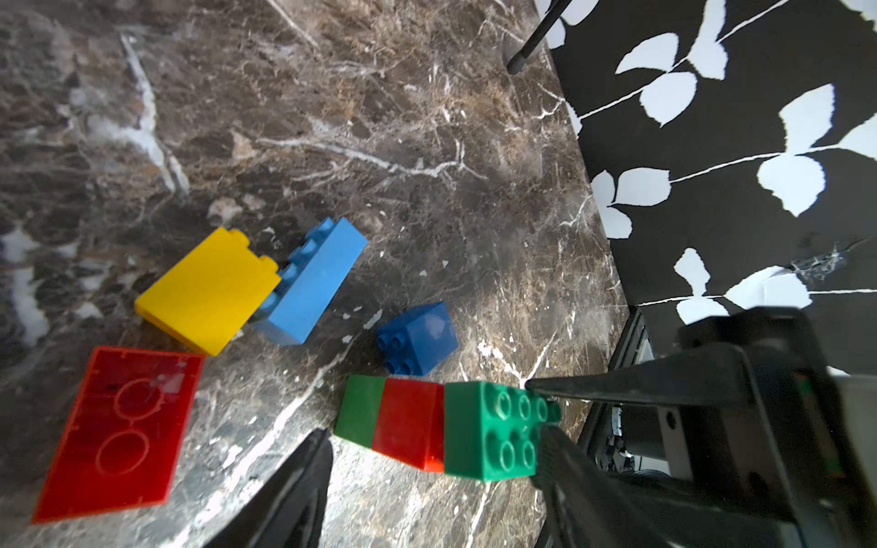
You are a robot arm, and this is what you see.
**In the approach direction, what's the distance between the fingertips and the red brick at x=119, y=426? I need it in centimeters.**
1.0 cm

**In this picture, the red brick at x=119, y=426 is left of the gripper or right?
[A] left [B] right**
[A]

